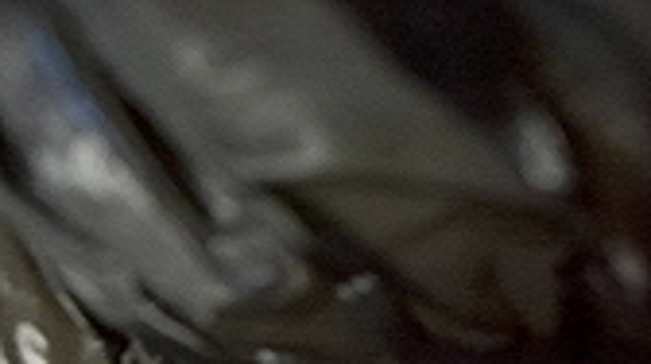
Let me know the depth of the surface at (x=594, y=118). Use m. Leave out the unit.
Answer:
0.081
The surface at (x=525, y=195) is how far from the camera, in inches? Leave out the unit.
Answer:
3.4
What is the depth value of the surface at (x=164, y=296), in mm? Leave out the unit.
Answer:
118
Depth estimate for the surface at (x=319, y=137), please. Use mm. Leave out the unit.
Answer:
88
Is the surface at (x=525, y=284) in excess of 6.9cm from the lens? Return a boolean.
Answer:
True
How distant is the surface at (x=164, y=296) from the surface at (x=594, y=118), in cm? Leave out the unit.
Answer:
13.3
